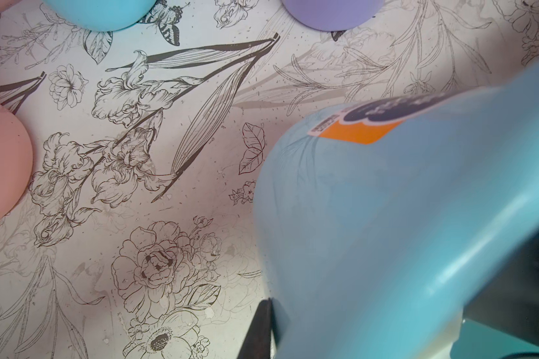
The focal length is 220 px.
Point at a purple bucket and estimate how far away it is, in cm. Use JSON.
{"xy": [326, 15], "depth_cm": 30.0}
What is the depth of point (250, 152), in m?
0.28
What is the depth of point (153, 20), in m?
0.32
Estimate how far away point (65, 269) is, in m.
0.27
